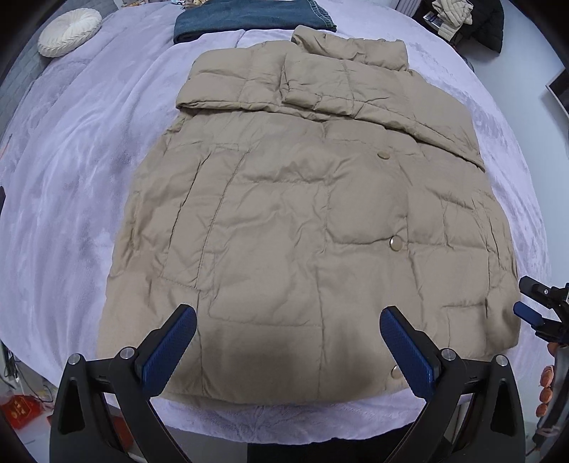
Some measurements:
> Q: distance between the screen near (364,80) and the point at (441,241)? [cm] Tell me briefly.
I can't see the screen here.
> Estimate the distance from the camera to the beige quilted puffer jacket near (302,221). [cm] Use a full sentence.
In camera coordinates, the beige quilted puffer jacket near (302,221) has a depth of 18.0 centimeters.
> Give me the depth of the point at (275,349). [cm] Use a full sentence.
Looking through the camera, the point at (275,349) is about 15.1 centimeters away.
